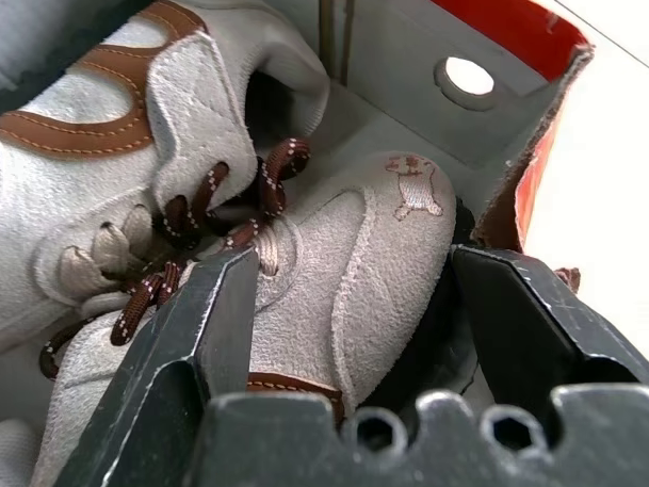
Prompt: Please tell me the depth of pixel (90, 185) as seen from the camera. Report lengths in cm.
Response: 11 centimetres.

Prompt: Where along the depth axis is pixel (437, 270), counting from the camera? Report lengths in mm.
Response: It's 104 millimetres away.

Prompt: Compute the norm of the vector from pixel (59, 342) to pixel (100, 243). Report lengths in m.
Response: approx 0.03 metres

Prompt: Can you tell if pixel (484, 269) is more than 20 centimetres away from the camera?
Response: No

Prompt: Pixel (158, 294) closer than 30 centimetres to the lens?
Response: Yes

